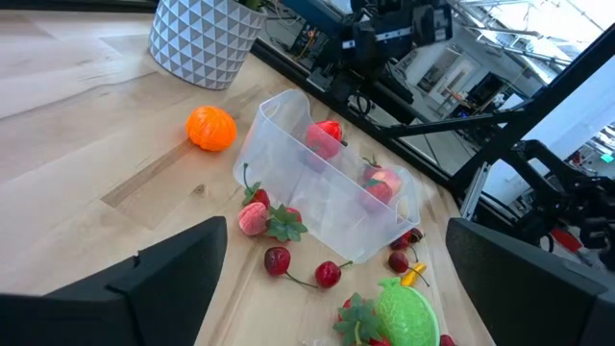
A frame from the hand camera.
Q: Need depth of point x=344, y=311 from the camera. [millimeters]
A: That's 246 mm.
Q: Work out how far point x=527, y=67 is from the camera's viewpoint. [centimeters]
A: The camera is 364.6 cm from point x=527, y=67.
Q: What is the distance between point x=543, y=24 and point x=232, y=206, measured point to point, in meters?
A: They're about 4.859 m apart.
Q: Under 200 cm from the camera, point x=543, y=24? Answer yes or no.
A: No.
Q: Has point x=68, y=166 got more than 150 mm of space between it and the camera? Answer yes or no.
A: Yes.
